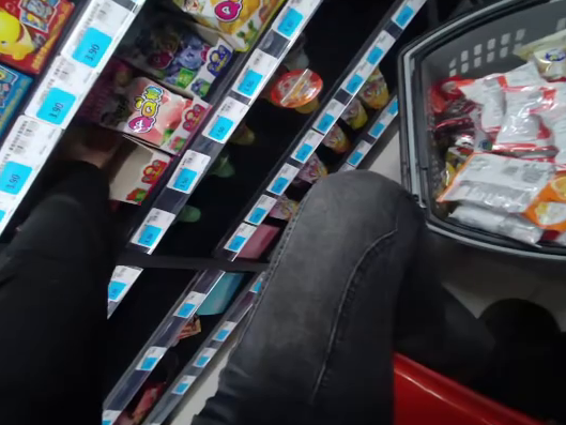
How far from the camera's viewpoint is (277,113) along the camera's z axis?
68.0 cm

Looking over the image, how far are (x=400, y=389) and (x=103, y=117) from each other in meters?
0.560

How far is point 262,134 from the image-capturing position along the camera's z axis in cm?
70.6

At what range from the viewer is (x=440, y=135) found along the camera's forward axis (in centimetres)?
68.8

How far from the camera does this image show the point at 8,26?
24.9 centimetres

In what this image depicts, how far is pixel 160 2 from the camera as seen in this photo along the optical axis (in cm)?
42.5

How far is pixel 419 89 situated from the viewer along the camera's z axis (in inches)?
22.73

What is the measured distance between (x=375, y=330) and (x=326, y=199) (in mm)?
173

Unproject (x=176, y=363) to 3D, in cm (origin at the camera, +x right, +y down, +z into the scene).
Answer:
(-29.9, 55.8, 92.7)

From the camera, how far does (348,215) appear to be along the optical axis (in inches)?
14.41

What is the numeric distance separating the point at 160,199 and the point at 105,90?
208 mm

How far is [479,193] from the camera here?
0.484 m

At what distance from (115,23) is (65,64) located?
0.222 ft

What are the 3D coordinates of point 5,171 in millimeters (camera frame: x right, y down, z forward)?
(-275, -55, 299)

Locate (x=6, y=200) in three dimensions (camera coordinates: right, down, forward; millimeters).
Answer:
(-281, -16, 307)

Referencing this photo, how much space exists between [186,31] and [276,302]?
477mm

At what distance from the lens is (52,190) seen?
0.373 meters

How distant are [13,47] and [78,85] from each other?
61mm
